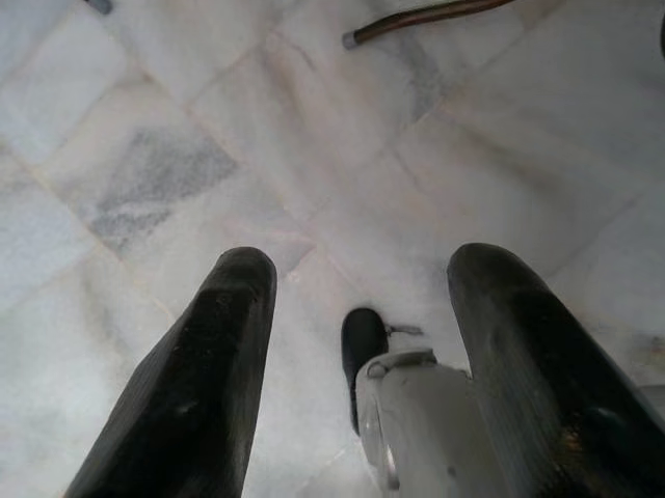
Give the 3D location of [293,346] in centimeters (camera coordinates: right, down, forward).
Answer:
(-6.3, 15.2, 65.5)

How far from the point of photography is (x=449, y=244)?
66.3 cm

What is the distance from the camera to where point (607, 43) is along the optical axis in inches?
31.22

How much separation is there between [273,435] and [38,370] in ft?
1.255

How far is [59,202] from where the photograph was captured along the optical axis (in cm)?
68.1

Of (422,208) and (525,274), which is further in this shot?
(422,208)

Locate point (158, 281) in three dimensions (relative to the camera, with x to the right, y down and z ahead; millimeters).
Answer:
(-277, 54, 668)

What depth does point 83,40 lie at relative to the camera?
2.307 feet

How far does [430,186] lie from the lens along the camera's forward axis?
0.669 m

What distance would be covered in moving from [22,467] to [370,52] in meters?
0.849

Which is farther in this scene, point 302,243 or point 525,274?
point 302,243

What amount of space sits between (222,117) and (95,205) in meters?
0.249

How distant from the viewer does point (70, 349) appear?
66.5 centimetres

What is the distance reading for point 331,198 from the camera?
0.669 metres

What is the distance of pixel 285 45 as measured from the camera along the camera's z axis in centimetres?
69.5

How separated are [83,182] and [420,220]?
1.775 ft

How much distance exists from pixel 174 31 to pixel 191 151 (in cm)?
20.9

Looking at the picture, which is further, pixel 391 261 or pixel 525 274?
pixel 391 261

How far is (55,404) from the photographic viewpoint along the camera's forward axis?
66.0cm

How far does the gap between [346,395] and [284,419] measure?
101mm

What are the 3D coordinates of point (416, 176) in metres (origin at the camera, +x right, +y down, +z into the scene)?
(0.128, -0.111, 0.670)
